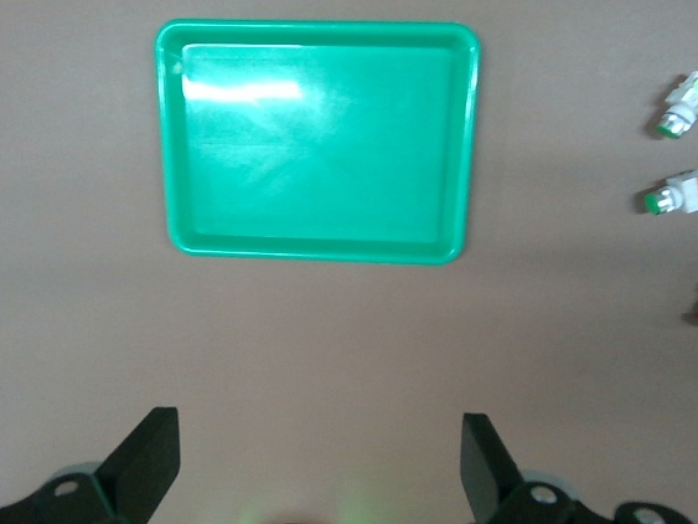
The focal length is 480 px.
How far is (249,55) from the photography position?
1.697ft

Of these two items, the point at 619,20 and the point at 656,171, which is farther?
the point at 656,171

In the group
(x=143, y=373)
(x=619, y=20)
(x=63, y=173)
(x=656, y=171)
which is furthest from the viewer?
(x=143, y=373)

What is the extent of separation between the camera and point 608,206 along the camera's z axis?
543 mm

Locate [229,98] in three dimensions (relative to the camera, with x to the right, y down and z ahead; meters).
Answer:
(-0.132, -0.181, 0.531)

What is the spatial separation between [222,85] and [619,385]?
60.2 cm

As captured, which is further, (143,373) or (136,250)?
(143,373)

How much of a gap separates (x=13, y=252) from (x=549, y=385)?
69.7 centimetres

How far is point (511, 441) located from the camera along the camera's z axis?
0.636 meters

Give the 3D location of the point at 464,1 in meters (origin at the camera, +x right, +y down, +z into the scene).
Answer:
(0.119, -0.269, 0.491)

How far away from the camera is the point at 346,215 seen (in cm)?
56.1

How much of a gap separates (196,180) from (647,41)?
0.511 metres

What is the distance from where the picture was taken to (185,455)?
0.669 meters

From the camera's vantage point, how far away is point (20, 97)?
0.543 meters

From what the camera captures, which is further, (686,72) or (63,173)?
(63,173)

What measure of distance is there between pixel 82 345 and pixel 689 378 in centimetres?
78.0

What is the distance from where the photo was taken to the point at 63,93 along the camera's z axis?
0.539 metres

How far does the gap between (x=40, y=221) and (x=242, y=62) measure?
0.317 m

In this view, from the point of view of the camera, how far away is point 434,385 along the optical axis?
0.618 m

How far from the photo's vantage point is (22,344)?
633mm

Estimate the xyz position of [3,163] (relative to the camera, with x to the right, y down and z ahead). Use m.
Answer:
(-0.410, -0.117, 0.566)

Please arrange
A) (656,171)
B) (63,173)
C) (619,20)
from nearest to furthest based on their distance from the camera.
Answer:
(619,20), (656,171), (63,173)

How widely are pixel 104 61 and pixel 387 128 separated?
0.322m
